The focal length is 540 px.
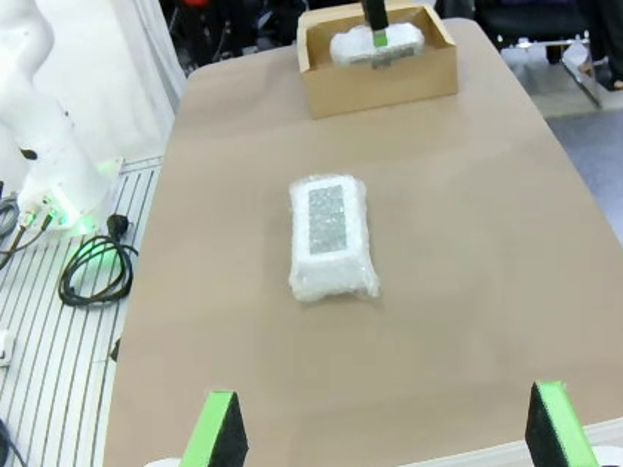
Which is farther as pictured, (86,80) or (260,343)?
(86,80)

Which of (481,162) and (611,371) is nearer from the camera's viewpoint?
(611,371)

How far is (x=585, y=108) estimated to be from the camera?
2218 mm

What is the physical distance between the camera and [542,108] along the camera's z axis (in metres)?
2.26

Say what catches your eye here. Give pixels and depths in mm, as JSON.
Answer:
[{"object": "flat wrapped clock", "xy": [331, 236], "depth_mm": 578}]

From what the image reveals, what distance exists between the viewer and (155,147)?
2.17 metres

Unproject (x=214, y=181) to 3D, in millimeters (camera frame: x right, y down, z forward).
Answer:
(-144, -76, 791)

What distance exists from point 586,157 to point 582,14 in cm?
77.0

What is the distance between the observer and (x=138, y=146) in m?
2.15

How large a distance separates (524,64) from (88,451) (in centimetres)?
265.5

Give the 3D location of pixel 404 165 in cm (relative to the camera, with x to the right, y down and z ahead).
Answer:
(12.5, -9.3, 72.7)

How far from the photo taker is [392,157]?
0.74 metres

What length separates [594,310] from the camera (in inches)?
19.69

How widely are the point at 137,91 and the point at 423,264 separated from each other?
5.590 feet

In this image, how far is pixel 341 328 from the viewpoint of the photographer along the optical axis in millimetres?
559

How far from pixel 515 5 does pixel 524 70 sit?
407 millimetres

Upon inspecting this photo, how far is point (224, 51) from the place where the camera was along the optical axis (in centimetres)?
298.5

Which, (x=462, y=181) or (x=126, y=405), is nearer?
(x=126, y=405)
